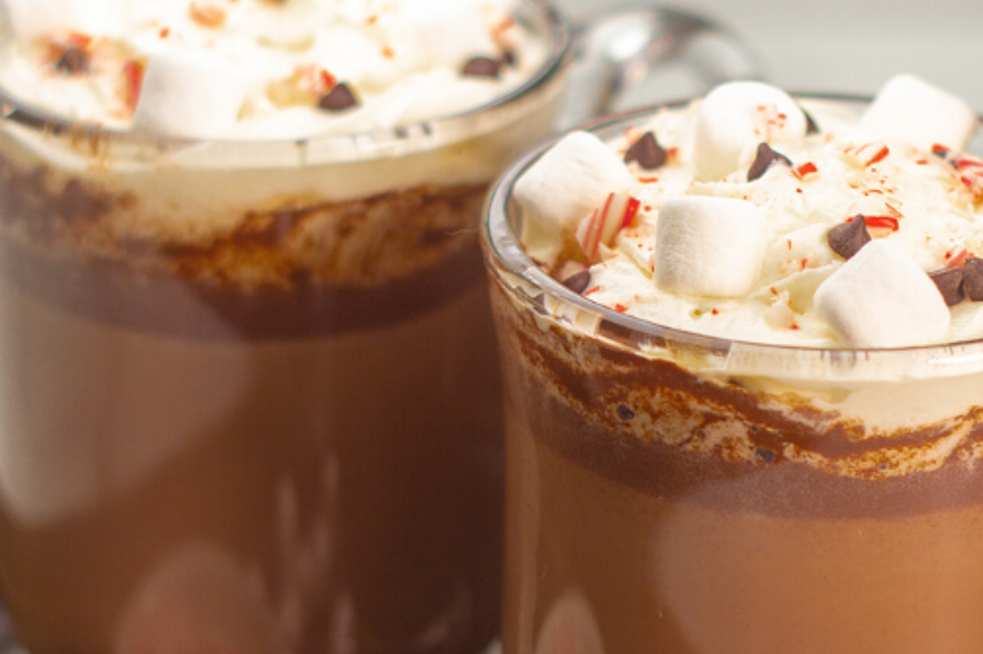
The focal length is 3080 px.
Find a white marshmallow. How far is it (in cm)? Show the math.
Pixel: (884, 300)
Opposite edges: (817, 286), (948, 318)
Size in the image = sqrt((948 - 817)^2 + (318 - 286)^2) = 135 px
Actual size: about 1.5 cm
Depth = focal length * actual size / size in the image = 3080 * 1.5 / 135 = 34.2 cm
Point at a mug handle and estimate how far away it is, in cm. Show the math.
Pixel: (651, 59)
Opposite edges: (570, 73), (748, 44)
Size in the image = sqrt((748 - 570)^2 + (73 - 44)^2) = 180 px
Actual size: about 2.7 cm
Depth = focal length * actual size / size in the image = 3080 * 2.7 / 180 = 46.2 cm
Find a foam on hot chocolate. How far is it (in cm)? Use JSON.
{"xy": [823, 224], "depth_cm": 35.8}
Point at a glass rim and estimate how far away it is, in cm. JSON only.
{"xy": [723, 341], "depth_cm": 33.7}
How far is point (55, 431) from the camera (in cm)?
41.5
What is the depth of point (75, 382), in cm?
41.0
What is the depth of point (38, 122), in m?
0.395
